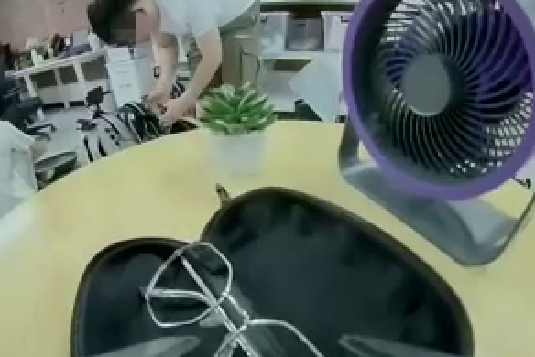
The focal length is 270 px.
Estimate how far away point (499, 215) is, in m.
0.198
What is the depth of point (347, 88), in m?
0.213
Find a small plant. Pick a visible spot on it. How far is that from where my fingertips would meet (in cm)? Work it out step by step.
Where the fingertips would meet: pixel (252, 330), depth ≈ 10.7 cm
Small plant: pixel (237, 114), depth ≈ 23.5 cm
Ahead = object depth - fingertip depth = 23.5 - 10.7 = 12.8 cm
Right of the fingertips ≈ -2.1 cm
Down from the fingertips ≈ -12.9 cm
Total distance = √(ahead² + right² + down²) = √(12.8² + (-2.1)² + (-12.9)²) = 18.3 cm
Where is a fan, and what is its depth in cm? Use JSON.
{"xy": [444, 88], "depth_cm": 14.2}
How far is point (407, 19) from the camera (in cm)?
15.8
